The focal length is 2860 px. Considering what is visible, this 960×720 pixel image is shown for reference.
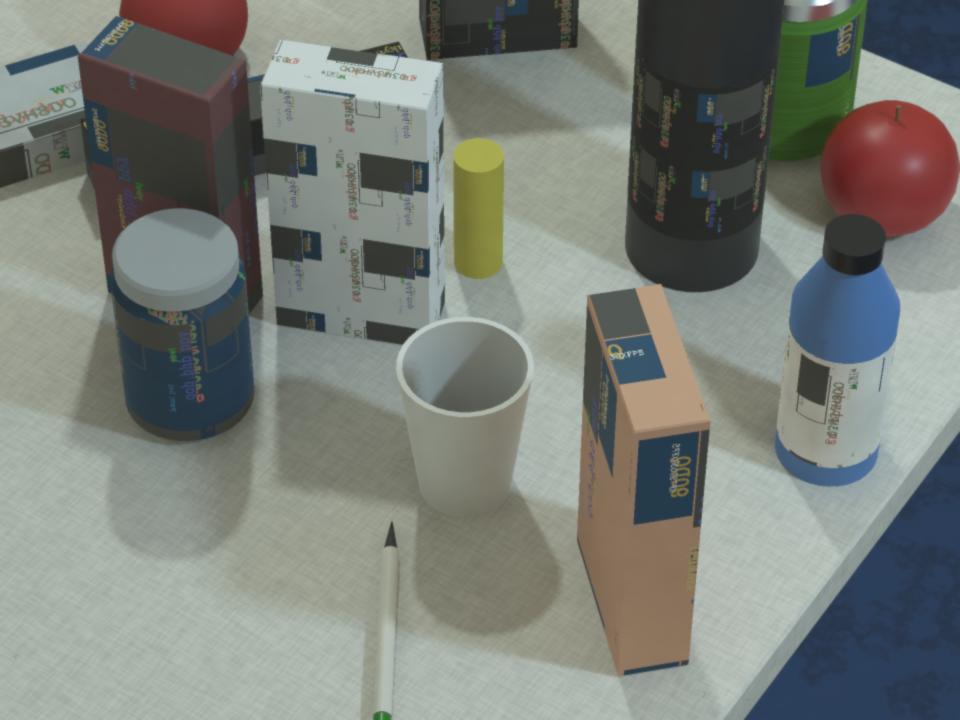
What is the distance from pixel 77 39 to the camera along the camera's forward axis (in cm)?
174.4

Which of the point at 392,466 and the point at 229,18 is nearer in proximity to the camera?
the point at 392,466

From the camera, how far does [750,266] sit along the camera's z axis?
5.264 ft

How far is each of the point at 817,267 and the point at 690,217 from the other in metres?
0.147

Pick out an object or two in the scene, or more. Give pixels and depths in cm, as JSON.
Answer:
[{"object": "cylinder", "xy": [478, 208], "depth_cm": 156.3}, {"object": "jar", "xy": [182, 324], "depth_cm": 144.6}]

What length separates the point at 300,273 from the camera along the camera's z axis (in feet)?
5.061

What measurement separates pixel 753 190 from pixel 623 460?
292 mm

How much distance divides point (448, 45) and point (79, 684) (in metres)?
0.505

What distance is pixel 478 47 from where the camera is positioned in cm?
172.9

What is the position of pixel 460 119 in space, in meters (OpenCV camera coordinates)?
(-0.012, -0.142, 1.695)

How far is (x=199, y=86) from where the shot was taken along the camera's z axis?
145.2 centimetres

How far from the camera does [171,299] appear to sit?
4.714 feet

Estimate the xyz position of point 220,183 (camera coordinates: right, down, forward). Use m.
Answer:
(-0.135, -0.092, 1.490)

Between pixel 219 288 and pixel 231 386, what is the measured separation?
0.070 m

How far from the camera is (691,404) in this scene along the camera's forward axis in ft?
4.239

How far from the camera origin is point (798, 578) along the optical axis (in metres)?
1.454

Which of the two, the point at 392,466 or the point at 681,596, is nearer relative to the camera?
the point at 681,596

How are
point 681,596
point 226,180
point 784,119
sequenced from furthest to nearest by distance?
point 784,119
point 226,180
point 681,596
